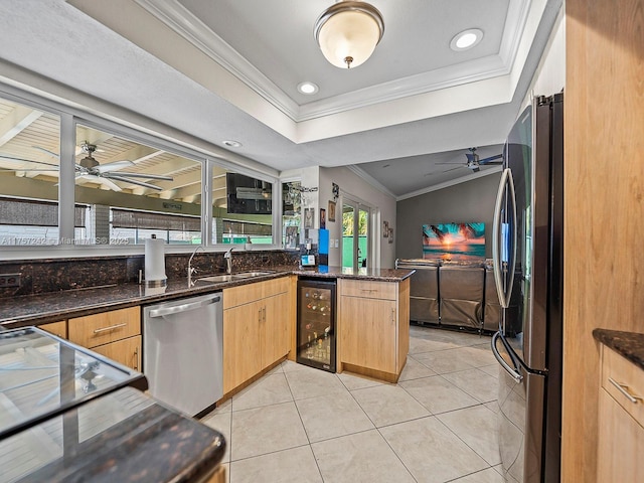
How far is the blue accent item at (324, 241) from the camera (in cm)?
366.2
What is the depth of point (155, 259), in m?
2.107
